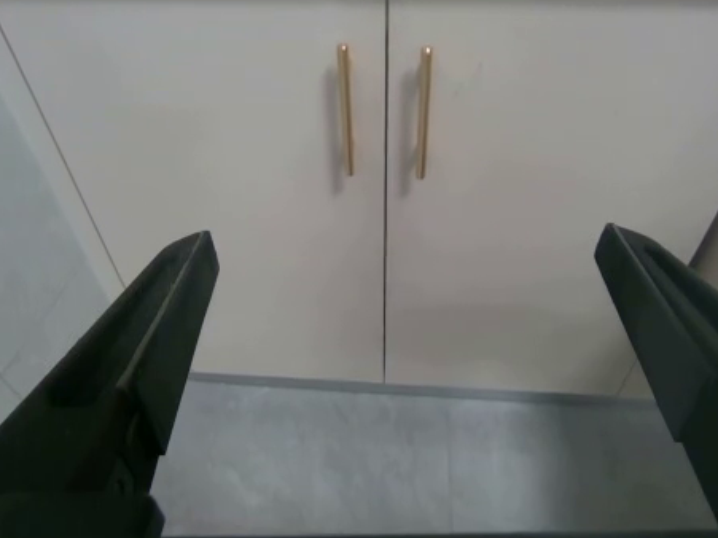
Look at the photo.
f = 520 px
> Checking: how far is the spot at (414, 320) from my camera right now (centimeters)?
80.4 centimeters
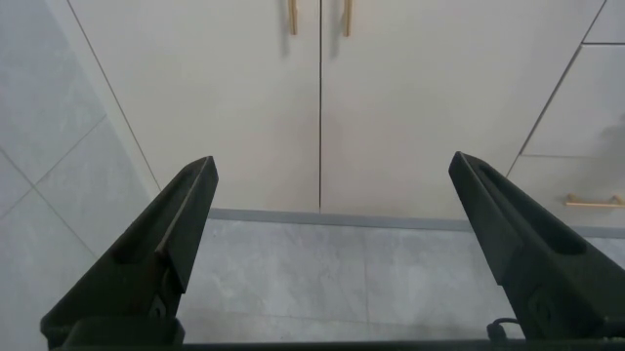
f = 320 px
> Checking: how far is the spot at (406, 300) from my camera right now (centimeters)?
75.4 centimeters
